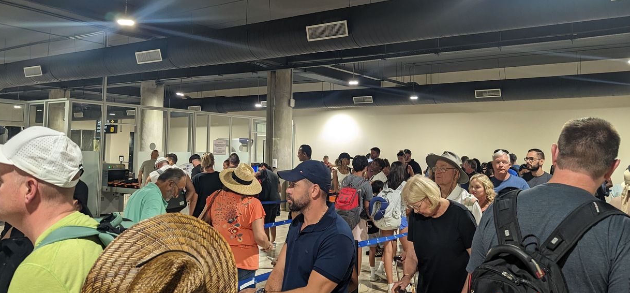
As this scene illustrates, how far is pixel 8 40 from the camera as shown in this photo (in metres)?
11.8

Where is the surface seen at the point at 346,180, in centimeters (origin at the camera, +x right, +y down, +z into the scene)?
(43, 47, 629)

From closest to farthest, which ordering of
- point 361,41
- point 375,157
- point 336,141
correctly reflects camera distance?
point 361,41
point 375,157
point 336,141

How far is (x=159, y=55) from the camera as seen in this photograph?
28.8ft

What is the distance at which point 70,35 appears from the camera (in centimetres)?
1144

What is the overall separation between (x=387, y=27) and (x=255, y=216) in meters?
3.61

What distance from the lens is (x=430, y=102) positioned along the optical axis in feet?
45.3

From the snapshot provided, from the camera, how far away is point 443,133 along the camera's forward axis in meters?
15.5

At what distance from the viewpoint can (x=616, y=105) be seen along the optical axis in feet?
41.7

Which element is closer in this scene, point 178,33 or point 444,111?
point 178,33

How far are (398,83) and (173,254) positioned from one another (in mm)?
14582

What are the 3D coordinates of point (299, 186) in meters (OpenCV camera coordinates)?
(-0.09, 0.22, 2.55)

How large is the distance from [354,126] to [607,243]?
16.3 metres

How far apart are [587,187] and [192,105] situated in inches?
719

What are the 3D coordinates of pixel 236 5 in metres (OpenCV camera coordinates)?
(-1.50, -2.71, 8.72)

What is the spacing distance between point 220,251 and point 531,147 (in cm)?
1424

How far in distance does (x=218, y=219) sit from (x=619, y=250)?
10.2 ft

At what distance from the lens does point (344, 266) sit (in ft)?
7.38

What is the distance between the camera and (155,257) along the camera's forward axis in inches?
46.1

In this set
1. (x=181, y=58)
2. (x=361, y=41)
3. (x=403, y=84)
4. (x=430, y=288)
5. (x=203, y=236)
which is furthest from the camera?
(x=403, y=84)

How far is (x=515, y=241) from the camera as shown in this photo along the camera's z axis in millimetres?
1443

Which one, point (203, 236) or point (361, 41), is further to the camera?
point (361, 41)
